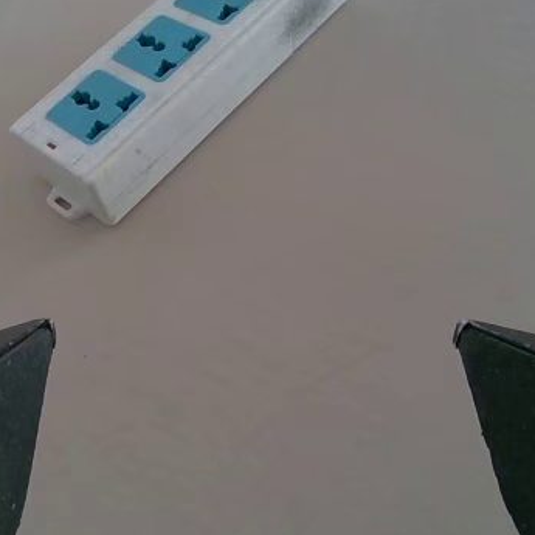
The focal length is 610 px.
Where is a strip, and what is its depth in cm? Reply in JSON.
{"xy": [188, 67], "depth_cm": 25.5}
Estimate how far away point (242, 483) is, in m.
0.214
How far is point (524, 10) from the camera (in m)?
0.285
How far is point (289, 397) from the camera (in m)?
0.224
